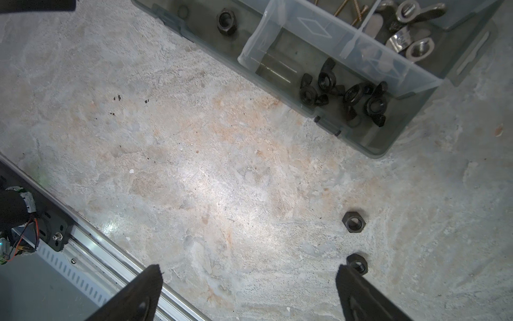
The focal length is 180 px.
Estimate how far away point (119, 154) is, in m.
0.282
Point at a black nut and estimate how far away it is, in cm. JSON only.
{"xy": [353, 221], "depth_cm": 21.9}
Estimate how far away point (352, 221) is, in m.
0.219
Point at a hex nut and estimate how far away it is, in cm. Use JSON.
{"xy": [227, 20], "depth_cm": 21.4}
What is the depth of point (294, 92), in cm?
21.0
